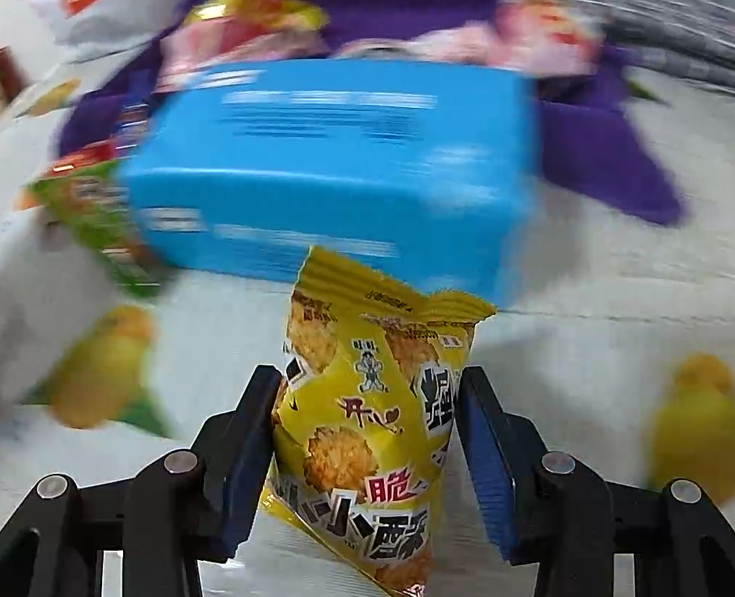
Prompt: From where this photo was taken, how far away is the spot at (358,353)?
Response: ~9.4 centimeters

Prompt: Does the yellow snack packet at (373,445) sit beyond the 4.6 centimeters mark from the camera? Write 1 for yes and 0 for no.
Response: 1

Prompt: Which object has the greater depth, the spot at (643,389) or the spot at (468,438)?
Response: the spot at (643,389)

